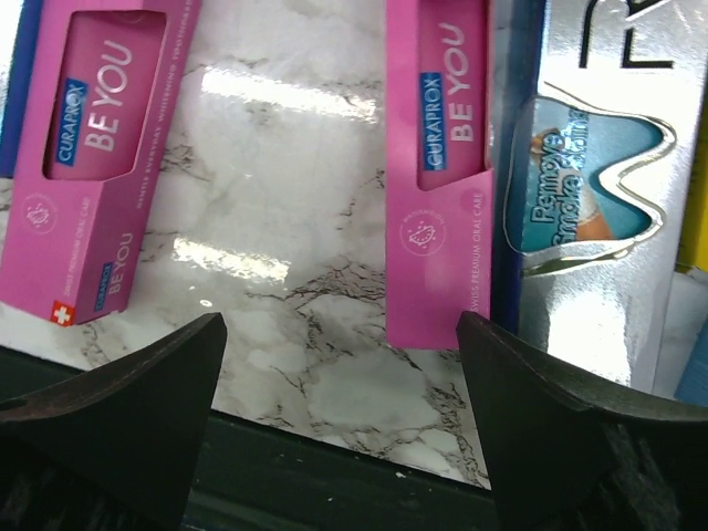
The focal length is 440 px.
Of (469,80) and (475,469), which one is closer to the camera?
(469,80)

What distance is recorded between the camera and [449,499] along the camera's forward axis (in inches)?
7.83

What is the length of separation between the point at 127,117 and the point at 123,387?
0.408ft

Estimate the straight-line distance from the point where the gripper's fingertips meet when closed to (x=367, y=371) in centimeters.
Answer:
5.4

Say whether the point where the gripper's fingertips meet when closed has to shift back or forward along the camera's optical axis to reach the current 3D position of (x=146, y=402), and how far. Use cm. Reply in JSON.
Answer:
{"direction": "back", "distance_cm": 5.5}

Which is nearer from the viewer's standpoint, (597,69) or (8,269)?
(597,69)

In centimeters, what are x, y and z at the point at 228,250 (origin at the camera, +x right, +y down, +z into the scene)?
(-5.7, -0.8, 19.3)

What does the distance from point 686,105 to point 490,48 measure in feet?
0.196

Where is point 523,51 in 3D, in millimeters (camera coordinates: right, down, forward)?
(63, -82, 163)

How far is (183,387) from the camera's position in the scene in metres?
0.113

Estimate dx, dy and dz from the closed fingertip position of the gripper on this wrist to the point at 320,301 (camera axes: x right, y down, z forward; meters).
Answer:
(-0.010, -0.005, 0.043)

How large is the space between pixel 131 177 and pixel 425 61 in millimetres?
123

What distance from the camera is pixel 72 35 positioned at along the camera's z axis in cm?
15.5

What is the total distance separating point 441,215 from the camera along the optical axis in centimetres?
14.3

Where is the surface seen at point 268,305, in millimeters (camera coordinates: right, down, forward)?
(-40, 17, 195)

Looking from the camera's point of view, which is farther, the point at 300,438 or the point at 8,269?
the point at 300,438

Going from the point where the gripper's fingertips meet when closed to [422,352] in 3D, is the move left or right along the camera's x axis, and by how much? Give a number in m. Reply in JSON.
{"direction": "right", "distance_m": 0.034}

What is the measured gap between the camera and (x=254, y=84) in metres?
0.180

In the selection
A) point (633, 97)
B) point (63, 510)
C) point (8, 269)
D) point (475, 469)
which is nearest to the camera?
point (63, 510)

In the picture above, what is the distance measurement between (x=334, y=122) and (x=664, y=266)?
128 mm

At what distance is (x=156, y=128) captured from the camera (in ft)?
0.588

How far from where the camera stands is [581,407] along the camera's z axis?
0.070 m

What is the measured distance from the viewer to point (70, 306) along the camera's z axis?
0.171 m

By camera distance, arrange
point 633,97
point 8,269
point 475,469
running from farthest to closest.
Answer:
point 475,469 > point 8,269 > point 633,97

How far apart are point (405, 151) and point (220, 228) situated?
94mm

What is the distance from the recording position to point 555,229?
0.448 ft

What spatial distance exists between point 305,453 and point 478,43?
0.605ft
